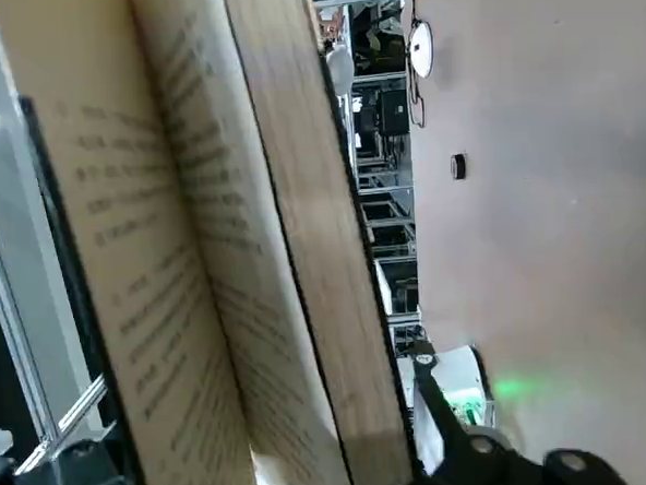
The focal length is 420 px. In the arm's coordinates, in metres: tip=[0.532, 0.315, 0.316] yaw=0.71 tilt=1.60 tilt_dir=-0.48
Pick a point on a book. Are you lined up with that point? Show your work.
Book: at (172, 87)
Spot straight below the gripper: (295, 380)
Gap right in the picture ≈ -0.103 m
Gap up in the picture ≈ -0.020 m (measured parallel to the ground, though from here the point appears above the landing spot)
Picture right, in the arm's axes = (cos(yaw), sin(yaw)) = (cos(0.71), sin(0.71)) = (0.758, 0.652)
Picture up, in the arm's axes = (-sin(yaw), cos(yaw)) = (-0.652, 0.758)
Move = gap right × picture right + gap up × picture up = -0.103 × (0.758, 0.652) + (-0.020) × (-0.652, 0.758) = (-0.065, -0.082) m
Target = tip + move = (0.532, 0.315) + (-0.065, -0.082) = (0.467, 0.233) m
Length of the move = √((-0.065)² + (-0.082)²) = 0.105 m
Lined up (within 0.02 m)? 0.105 ≥ 0.02, so no
